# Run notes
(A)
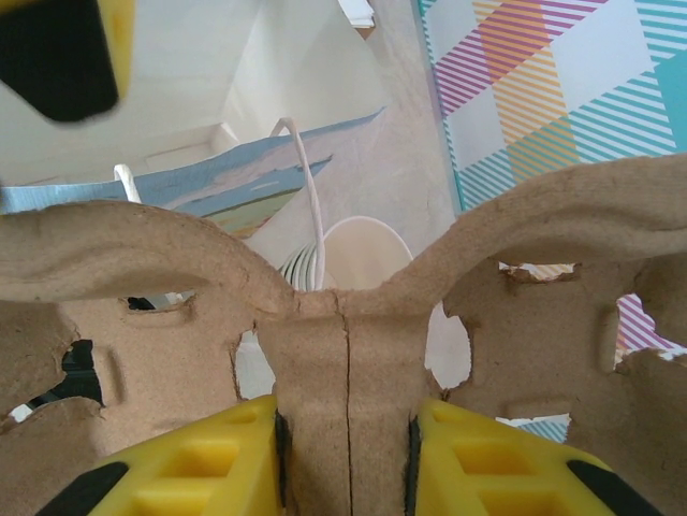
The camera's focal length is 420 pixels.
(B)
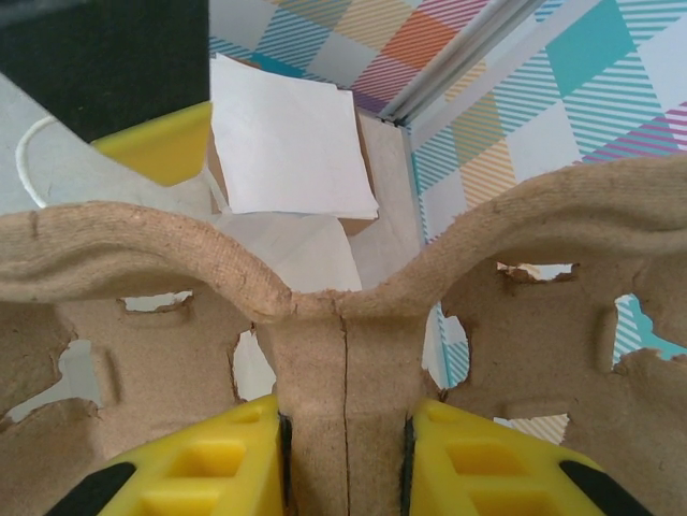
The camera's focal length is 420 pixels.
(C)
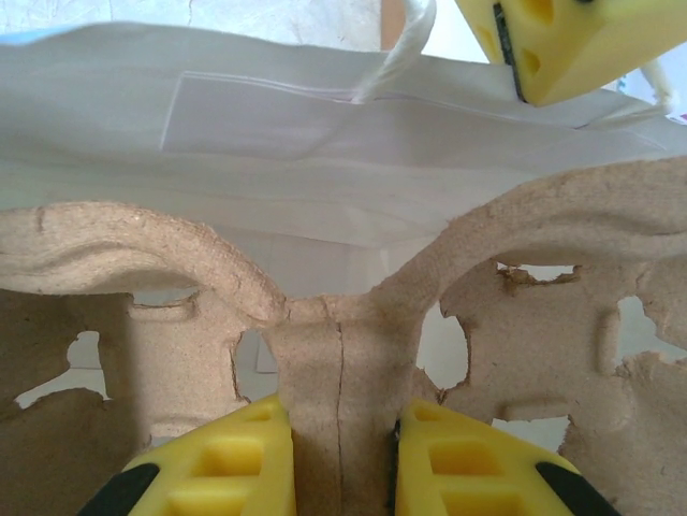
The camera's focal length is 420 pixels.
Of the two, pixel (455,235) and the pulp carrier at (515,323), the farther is the pulp carrier at (515,323).
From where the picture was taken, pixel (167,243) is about 0.068 metres away.
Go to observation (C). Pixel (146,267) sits 0.076 metres from the camera.
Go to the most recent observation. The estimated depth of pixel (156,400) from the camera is 0.105 metres.
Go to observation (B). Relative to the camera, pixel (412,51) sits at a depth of 0.669 metres.
